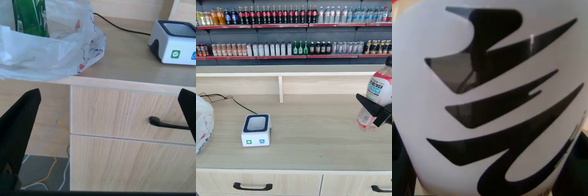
(1) Depth reading at the bottle at pixel <497, 98>?
A: 0.06 m B: 0.03 m C: 0.11 m
Solution: A
(2) Order pixel <505, 44> and pixel <578, 180> by distance to the camera: which is closest?
A: pixel <578, 180> B: pixel <505, 44>
Solution: B
(3) closer to camera: pixel <396, 156> or pixel <570, 24>?
A: pixel <396, 156> B: pixel <570, 24>
Solution: B
(4) How long would a straight line from pixel <477, 189> to the bottle at pixel <497, 98> be?
A: 0.03 m B: 0.08 m C: 0.05 m
Solution: A
